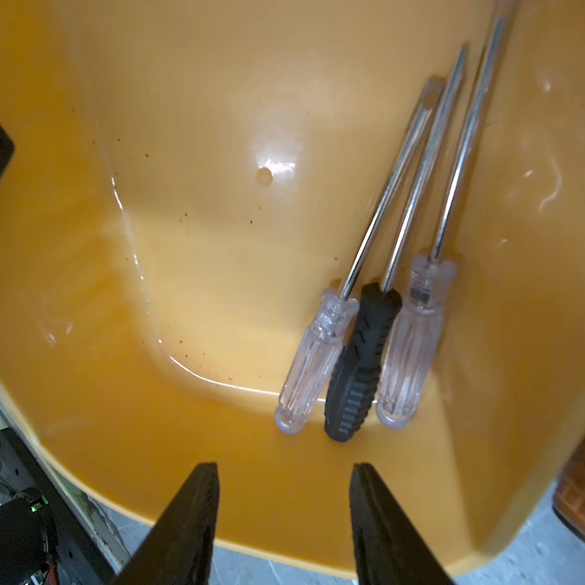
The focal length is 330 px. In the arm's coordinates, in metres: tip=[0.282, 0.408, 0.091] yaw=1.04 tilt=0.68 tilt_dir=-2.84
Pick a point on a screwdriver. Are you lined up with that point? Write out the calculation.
Screwdriver: at (321, 344)
Spot straight below the gripper: (342, 416)
Offset right in the image ~ -0.009 m
Offset up in the image ~ 0.029 m
Image right, in the arm's axes = (cos(yaw), sin(yaw)) = (cos(1.04), sin(1.04)) = (0.506, 0.862)
Image up, in the arm's axes = (-sin(yaw), cos(yaw)) = (-0.862, 0.506)
Move = offset right * image right + offset up * image up = -0.009 * (0.506, 0.862) + 0.029 * (-0.862, 0.506) = (-0.030, 0.007) m
New position = tip + move = (0.282, 0.408) + (-0.030, 0.007) = (0.252, 0.415) m
Distance to move = sqrt((-0.030)**2 + 0.007**2) = 0.031 m
Lined up (within 0.02 m)? 0.031 >= 0.02, so no
